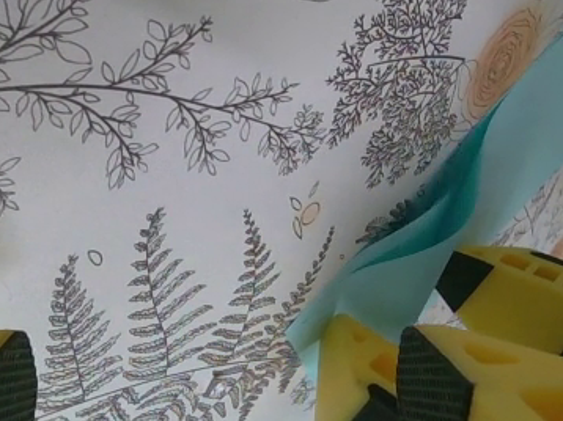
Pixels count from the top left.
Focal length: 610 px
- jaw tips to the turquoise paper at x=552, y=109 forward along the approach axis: 15.9 cm
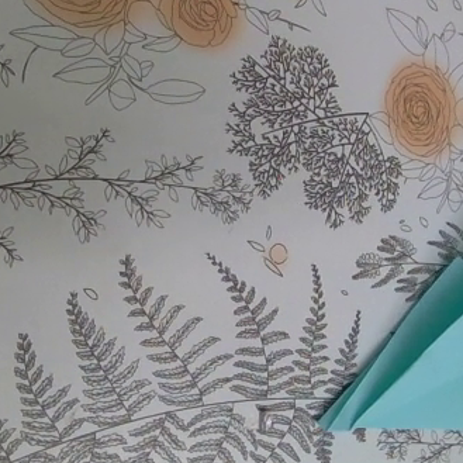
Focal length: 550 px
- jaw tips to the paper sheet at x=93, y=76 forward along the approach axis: 9.7 cm
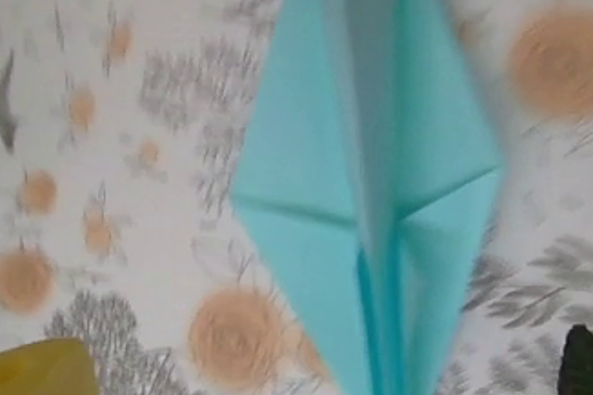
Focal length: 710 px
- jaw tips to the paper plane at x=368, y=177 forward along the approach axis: 15.5 cm
